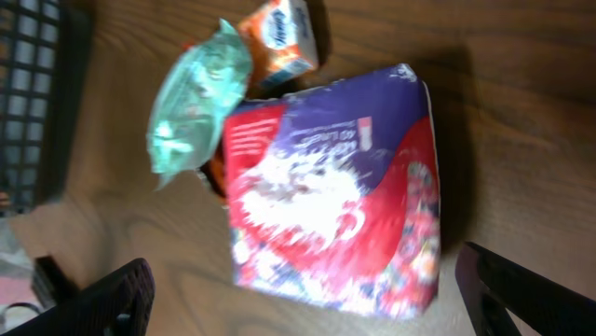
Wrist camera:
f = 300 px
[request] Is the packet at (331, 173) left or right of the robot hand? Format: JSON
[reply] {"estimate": "right"}
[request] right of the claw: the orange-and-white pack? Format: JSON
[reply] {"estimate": false}
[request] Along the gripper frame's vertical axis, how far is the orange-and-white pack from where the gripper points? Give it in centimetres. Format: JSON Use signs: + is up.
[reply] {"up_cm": 7}
